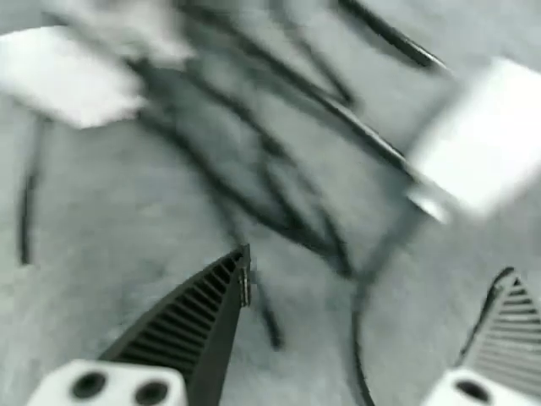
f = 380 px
How far into the scene is the surface at (211,127), counting from the camera (metres)?
Answer: 0.172 m.
camera to the white socket block @ (486,148) distance pls
I need it in metres.
Answer: 0.146 m.
What's the range from the camera to the surface at (224,123) (metres)?
Answer: 0.170 m.
Out of the surface at (207,323) and the surface at (266,167), which one is the farther away?
Answer: The surface at (266,167).
If you measured from the camera, would the surface at (502,193) or the surface at (477,332) be closer?
Answer: The surface at (477,332).
The surface at (502,193) and the white socket block @ (486,148): distance (metres)?
Answer: 0.018 m.
Distance from camera to the surface at (436,170): does it exceed 0.31 m?
Answer: No.
